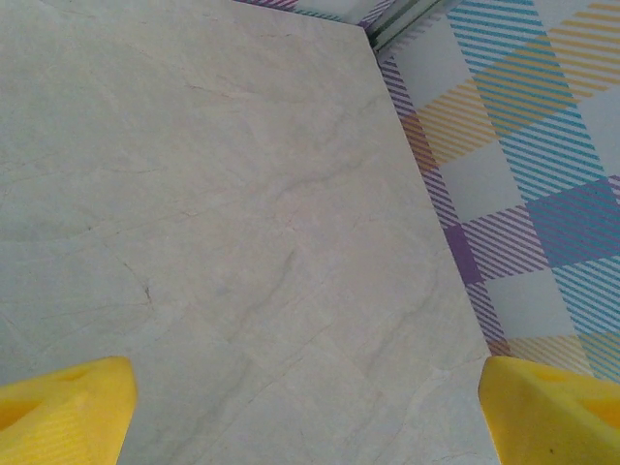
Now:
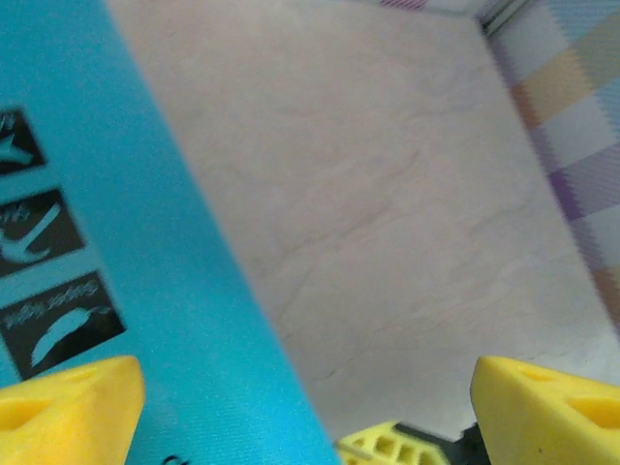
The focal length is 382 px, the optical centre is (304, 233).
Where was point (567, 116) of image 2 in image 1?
[467, 163]
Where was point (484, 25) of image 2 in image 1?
[372, 35]
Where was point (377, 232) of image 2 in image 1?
[229, 432]
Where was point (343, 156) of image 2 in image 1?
[161, 300]
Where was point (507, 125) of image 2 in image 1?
[405, 180]
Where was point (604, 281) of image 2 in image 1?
[501, 352]
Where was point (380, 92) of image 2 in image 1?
[230, 156]
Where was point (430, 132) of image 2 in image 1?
[310, 213]
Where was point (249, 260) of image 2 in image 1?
out of view
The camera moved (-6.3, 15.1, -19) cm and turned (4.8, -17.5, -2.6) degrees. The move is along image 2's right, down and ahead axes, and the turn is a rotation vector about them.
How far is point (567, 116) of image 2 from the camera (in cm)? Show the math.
In image 1: (467, 163)
Lens distortion: small
Without the rotation = (467, 163) rotated by (-4.8, 17.5, 2.6) degrees = (631, 197)
Parallax in y = 197 - 116 = 81 px
Pixels from centre = 197 - 233 = -36 px
Depth = (focal length × move down - pixels from centre × move ahead) / parallax = (382 × 15.1 - (-36) × (-19)) / 81 = (5768.2 - 684) / 81 = 5084.2 / 81 = 62.8 cm
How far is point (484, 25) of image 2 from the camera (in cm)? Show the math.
In image 1: (372, 35)
Lens distortion: small
Without the rotation = (372, 35) rotated by (-4.8, 17.5, 2.6) degrees = (507, 61)
Parallax in y = 61 - 25 = 36 px
Pixels from centre = 61 - 233 = -172 px
Depth = (focal length × move down - pixels from centre × move ahead) / parallax = (382 × 15.1 - (-172) × (-19)) / 36 = (5768.2 - 3268) / 36 = 2500.2 / 36 = 69.4 cm
